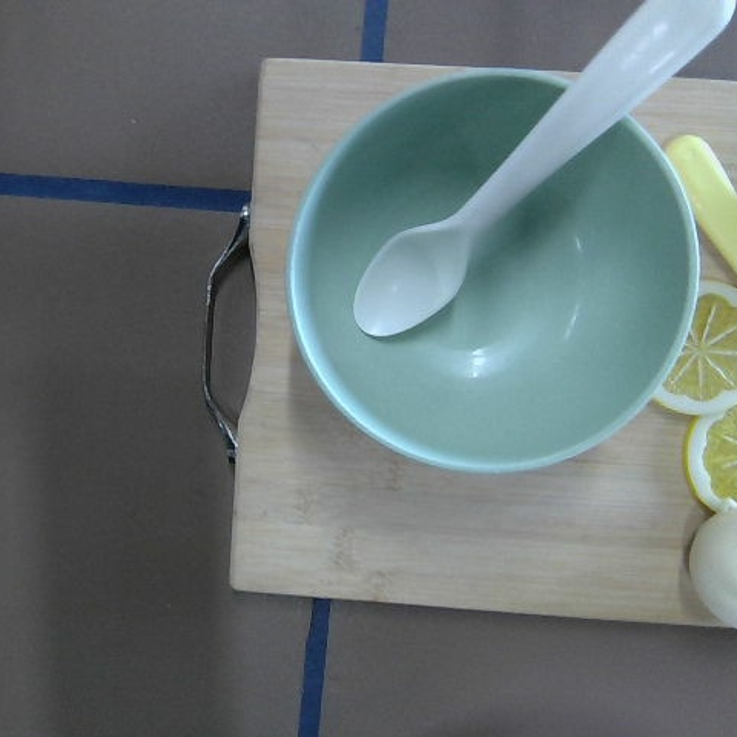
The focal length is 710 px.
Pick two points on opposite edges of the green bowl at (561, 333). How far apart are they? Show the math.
True span ≈ 13.7 cm
Edge pixels: (316, 173), (666, 371)
Span in pixels = √((666 - 316)² + (371 - 173)²) = 402 px
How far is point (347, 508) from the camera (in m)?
0.322
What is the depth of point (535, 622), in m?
0.334
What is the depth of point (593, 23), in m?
0.313
